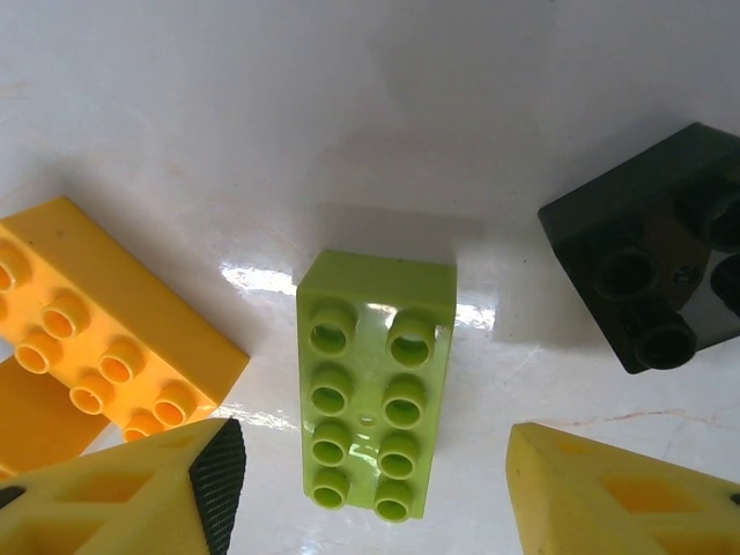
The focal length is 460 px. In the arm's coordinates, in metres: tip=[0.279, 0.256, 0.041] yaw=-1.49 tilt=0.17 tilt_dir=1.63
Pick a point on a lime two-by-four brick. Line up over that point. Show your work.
Lime two-by-four brick: pixel (371, 398)
Going straight down, the gripper lands at: (379, 415)
Error right in the picture ≈ -0.002 m
Error up in the picture ≈ 0.003 m
Picture right, in the arm's axes = (cos(yaw), sin(yaw)) = (cos(-1.49), sin(-1.49)) = (0.081, -0.997)
Picture up, in the arm's axes = (-sin(yaw), cos(yaw)) = (0.997, 0.081)
Move = error right × picture right + error up × picture up = -0.002 × (0.081, -0.997) + 0.003 × (0.997, 0.081) = (0.003, 0.002) m
New position = tip + move = (0.279, 0.256) + (0.003, 0.002) = (0.282, 0.258) m
Distance to move = √(0.003² + 0.002²) = 0.004 m
Lined up to begin with (within 0.02 m)? 0.004 < 0.02, so yes
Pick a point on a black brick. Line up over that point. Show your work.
Black brick: pixel (648, 249)
Going straight down, the gripper lands at: (379, 415)
Error right in the picture ≈ 0.045 m
Error up in the picture ≈ 0.044 m
Picture right, in the arm's axes = (cos(yaw), sin(yaw)) = (cos(-1.49), sin(-1.49)) = (0.081, -0.997)
Picture up, in the arm's axes = (-sin(yaw), cos(yaw)) = (0.997, 0.081)
Move = error right × picture right + error up × picture up = 0.045 × (0.081, -0.997) + 0.044 × (0.997, 0.081) = (0.048, -0.041) m
New position = tip + move = (0.279, 0.256) + (0.048, -0.041) = (0.327, 0.215) m
Distance to move = √(0.048² + (-0.041)²) = 0.063 m
Lined up to begin with (within 0.02 m)? 0.063 ≥ 0.02, so no
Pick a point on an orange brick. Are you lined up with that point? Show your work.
Orange brick: pixel (116, 335)
Going straight down, the gripper lands at: (379, 415)
Error right in the picture ≈ -0.062 m
Error up in the picture ≈ 0.013 m
Picture right, in the arm's axes = (cos(yaw), sin(yaw)) = (cos(-1.49), sin(-1.49)) = (0.081, -0.997)
Picture up, in the arm's axes = (-sin(yaw), cos(yaw)) = (0.997, 0.081)
Move = error right × picture right + error up × picture up = -0.062 × (0.081, -0.997) + 0.013 × (0.997, 0.081) = (0.008, 0.063) m
New position = tip + move = (0.279, 0.256) + (0.008, 0.063) = (0.287, 0.319) m
Distance to move = √(0.008² + 0.063²) = 0.064 m
Lined up (within 0.02 m)? 0.064 ≥ 0.02, so no
